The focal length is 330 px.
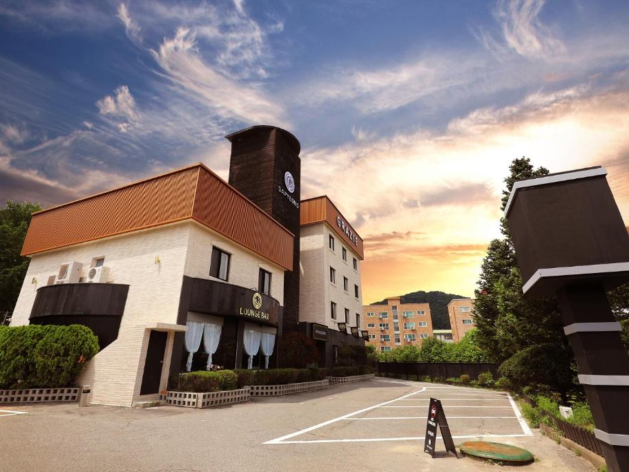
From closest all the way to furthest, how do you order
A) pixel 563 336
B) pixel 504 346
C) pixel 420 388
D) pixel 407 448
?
pixel 407 448, pixel 563 336, pixel 504 346, pixel 420 388

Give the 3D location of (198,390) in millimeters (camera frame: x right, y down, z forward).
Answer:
(-4738, 6289, 13392)

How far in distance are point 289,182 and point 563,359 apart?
72.5 ft

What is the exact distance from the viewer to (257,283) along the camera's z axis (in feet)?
69.4

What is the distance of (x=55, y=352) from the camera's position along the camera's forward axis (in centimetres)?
1300

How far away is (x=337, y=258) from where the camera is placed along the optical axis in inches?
1367

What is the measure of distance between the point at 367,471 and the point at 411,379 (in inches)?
1342

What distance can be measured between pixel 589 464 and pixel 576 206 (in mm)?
5296

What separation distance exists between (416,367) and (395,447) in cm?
3187

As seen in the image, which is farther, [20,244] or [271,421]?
[20,244]

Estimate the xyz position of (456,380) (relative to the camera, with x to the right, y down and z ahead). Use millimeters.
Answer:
(13788, 14054, 32614)

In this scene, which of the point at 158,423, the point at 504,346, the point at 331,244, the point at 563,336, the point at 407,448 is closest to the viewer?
the point at 407,448

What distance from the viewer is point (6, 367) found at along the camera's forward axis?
12.2 m

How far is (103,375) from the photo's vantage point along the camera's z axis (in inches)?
540

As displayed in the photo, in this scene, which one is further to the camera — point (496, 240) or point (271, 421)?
point (496, 240)

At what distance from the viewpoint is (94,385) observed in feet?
44.8

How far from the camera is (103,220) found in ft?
61.6

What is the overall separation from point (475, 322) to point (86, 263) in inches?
1031

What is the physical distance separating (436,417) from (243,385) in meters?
11.4

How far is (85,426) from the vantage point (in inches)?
343

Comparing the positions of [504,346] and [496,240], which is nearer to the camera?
[504,346]

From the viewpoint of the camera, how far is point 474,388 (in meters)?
27.4

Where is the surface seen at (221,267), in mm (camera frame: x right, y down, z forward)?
(-5227, 1773, 18392)
